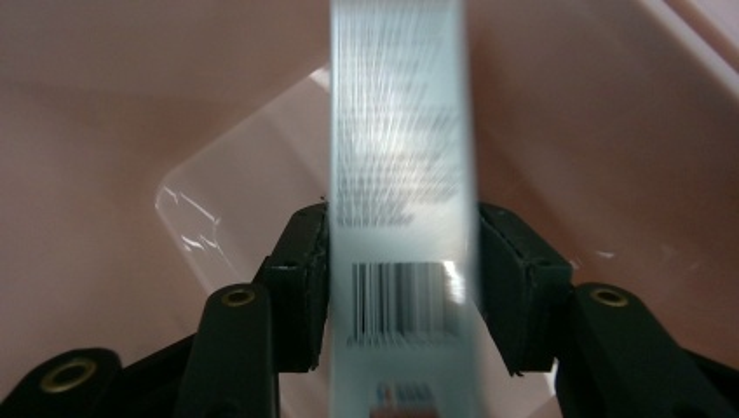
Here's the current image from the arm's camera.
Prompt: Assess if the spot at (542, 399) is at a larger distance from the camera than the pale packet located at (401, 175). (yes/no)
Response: Yes

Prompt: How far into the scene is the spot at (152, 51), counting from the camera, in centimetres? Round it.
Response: 14 centimetres

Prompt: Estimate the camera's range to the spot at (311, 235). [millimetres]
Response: 82 millimetres

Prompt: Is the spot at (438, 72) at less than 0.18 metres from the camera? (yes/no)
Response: Yes

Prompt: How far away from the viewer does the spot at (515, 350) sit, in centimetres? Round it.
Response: 7 centimetres

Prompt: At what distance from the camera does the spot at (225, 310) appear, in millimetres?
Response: 64 millimetres

